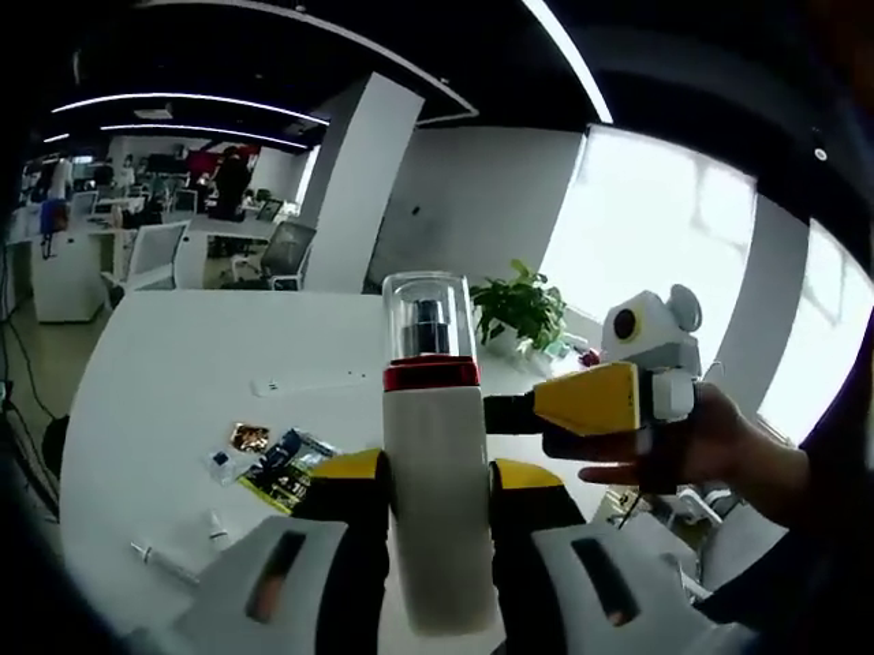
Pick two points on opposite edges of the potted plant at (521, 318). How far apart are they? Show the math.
True span ≈ 31.9 cm
Edges: (497, 280), (542, 350)
Span in pixels = √((542 - 497)² + (350 - 280)²) = 83 px
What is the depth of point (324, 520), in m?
0.06
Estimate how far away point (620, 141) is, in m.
1.85
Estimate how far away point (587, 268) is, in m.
2.24
